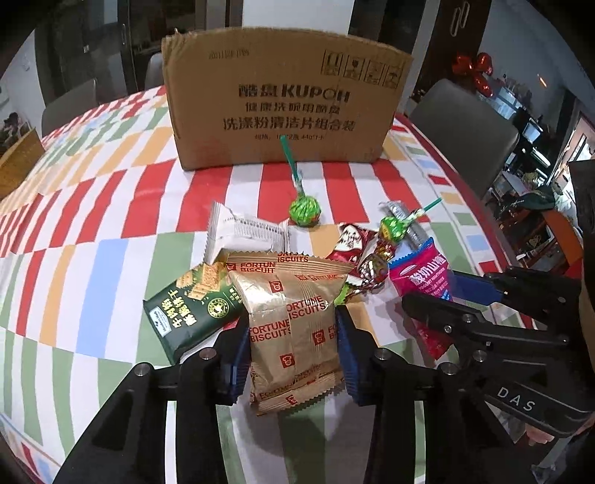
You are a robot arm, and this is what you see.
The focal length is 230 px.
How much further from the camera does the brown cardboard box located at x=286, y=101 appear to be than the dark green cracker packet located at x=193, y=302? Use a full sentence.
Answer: The difference in camera distance, the brown cardboard box located at x=286, y=101 minus the dark green cracker packet located at x=193, y=302, is 0.036 meters.
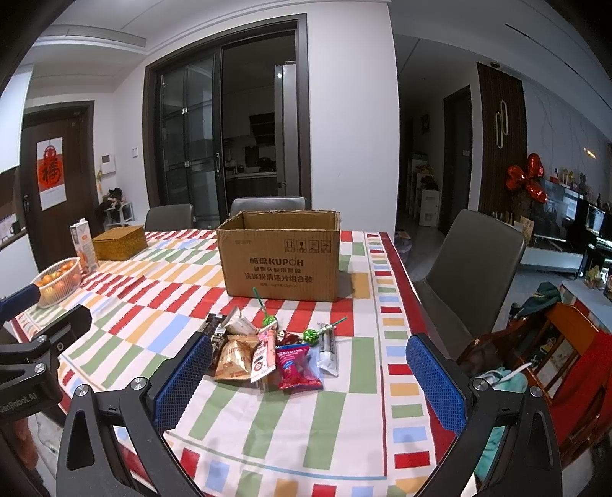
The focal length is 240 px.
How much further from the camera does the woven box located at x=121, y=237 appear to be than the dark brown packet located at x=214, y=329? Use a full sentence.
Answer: The difference in camera distance, the woven box located at x=121, y=237 minus the dark brown packet located at x=214, y=329, is 0.306 meters.
